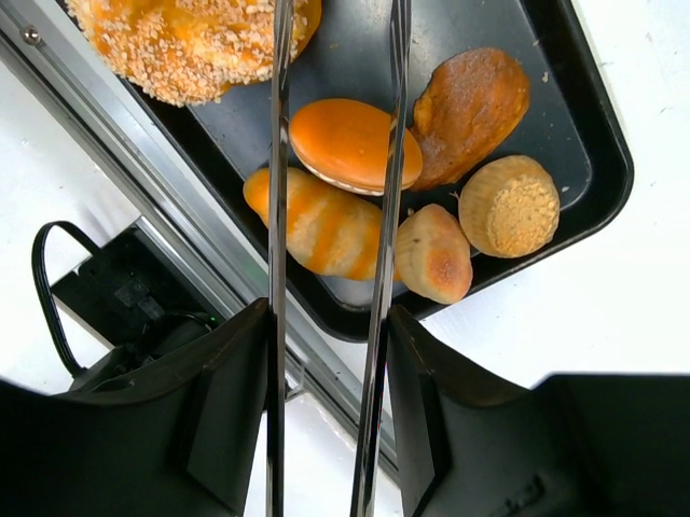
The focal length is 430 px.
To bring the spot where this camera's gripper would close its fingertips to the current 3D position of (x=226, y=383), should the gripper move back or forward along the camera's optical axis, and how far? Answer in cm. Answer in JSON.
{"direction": "back", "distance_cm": 5.7}

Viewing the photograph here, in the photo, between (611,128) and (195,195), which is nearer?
(611,128)

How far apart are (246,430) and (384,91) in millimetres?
227

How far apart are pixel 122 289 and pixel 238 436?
29.1cm

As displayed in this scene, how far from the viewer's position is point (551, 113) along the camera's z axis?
269 mm

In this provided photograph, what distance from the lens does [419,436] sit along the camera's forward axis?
79 mm

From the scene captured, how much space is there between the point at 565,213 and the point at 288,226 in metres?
0.192

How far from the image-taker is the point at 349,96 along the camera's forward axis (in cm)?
27.3

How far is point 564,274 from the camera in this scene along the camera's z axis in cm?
31.9

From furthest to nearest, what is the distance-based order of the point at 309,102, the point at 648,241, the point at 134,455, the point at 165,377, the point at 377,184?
the point at 648,241
the point at 309,102
the point at 377,184
the point at 165,377
the point at 134,455

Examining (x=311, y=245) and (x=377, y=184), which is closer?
(x=377, y=184)

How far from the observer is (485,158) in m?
0.283

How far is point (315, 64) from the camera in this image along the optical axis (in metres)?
0.266

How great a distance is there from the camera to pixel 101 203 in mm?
311

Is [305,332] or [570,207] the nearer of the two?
[570,207]

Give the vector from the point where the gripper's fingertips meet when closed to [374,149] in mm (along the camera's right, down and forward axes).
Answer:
(23, -82, 94)

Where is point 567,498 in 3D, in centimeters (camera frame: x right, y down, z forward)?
(1.8, 1.9, 3.4)

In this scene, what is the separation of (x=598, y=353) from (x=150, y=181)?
1.272 feet

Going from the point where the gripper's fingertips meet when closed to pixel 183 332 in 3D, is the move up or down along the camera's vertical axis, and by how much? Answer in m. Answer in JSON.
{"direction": "down", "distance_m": 0.037}

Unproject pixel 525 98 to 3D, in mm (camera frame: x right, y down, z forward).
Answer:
(109, -99, 254)

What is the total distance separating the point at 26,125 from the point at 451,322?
0.346 meters

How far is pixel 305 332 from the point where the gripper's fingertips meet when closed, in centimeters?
23.3

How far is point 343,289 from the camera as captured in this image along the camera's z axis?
339 mm

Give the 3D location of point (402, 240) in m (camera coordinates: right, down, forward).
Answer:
(0.037, -0.014, 0.273)

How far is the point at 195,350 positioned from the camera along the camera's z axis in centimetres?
9.6

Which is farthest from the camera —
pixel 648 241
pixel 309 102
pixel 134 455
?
pixel 648 241

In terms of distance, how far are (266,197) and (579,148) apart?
209mm
